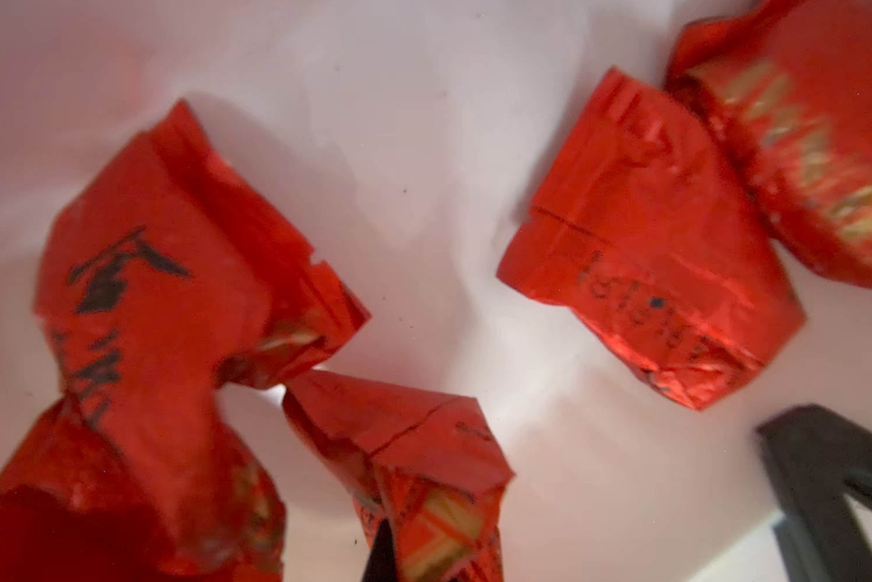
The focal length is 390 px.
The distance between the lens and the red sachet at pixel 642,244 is 95 millimeters.
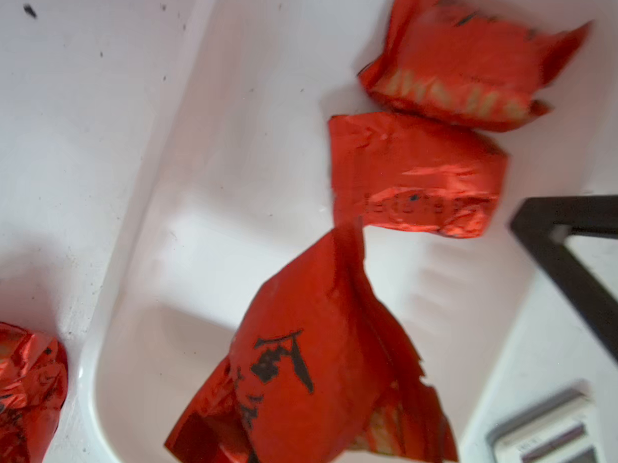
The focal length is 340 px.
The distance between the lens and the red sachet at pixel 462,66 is 148 millimeters.
